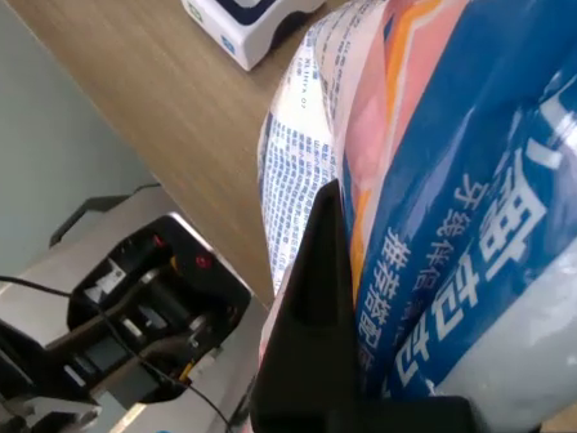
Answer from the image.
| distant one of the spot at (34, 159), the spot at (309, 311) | the spot at (34, 159) |
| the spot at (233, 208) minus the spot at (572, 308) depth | 0.353 m |
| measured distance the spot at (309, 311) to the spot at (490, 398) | 0.038 m |
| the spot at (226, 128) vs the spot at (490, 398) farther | the spot at (226, 128) |
